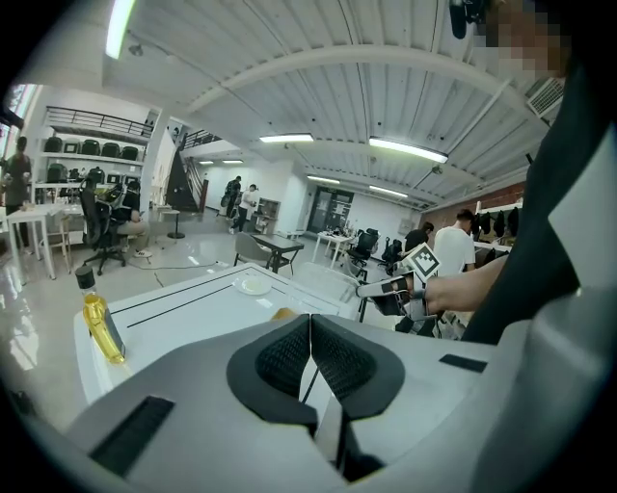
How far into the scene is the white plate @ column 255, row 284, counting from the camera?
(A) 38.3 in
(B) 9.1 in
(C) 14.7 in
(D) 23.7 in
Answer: D
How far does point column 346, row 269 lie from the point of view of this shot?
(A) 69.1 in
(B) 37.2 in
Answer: A
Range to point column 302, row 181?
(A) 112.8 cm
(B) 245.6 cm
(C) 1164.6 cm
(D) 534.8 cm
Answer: D
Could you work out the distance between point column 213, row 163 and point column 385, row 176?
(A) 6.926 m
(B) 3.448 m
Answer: A
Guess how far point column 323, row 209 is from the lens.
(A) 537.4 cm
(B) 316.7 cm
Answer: A
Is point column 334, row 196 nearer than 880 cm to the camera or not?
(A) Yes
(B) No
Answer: A
